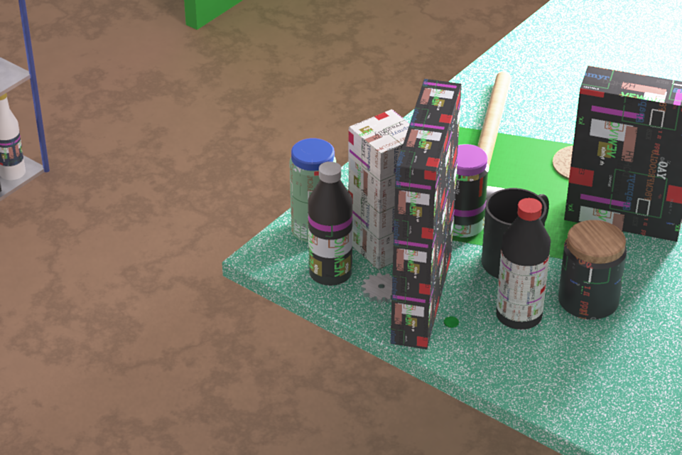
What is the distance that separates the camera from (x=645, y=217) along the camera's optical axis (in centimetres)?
226.0

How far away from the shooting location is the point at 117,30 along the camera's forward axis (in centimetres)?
419.0

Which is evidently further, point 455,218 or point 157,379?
point 157,379

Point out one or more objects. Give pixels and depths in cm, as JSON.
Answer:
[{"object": "gear", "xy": [375, 286], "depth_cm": 218.4}, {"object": "box", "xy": [424, 212], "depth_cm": 195.2}]

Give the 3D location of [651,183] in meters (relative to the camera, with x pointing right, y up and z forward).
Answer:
(0.436, 0.061, 2.220)

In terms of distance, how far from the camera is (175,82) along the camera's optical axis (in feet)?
13.13

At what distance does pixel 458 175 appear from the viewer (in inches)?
86.85

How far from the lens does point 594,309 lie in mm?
2124

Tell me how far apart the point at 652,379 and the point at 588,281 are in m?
0.15

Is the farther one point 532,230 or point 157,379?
point 157,379

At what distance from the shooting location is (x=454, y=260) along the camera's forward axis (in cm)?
223.8

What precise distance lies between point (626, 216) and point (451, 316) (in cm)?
31.6

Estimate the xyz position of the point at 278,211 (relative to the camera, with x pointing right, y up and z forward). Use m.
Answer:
(-0.143, 0.036, 3.603)

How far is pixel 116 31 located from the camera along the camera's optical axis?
164.75 inches

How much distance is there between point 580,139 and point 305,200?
0.39m

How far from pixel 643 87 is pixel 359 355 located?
1.23 meters

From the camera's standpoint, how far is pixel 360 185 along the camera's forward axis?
85.48 inches

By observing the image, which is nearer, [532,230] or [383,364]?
[532,230]
